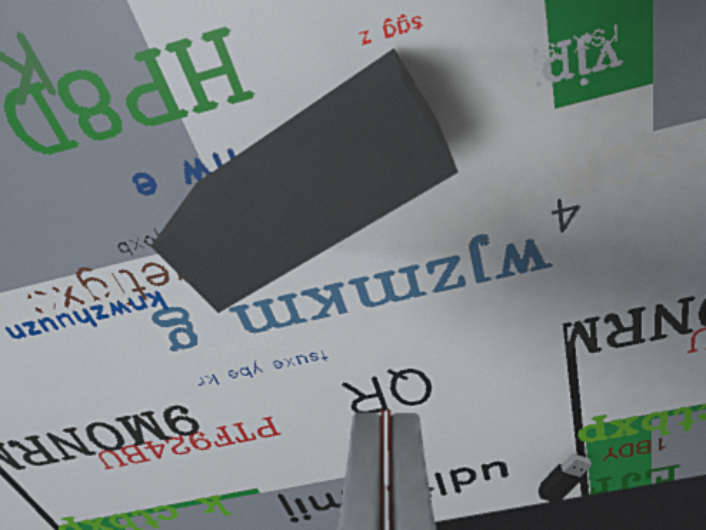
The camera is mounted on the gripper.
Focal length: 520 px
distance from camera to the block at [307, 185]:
160mm
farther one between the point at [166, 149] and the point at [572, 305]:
the point at [572, 305]
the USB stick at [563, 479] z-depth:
302mm
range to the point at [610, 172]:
209mm
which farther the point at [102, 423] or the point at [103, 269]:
the point at [102, 423]
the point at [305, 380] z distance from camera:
275mm
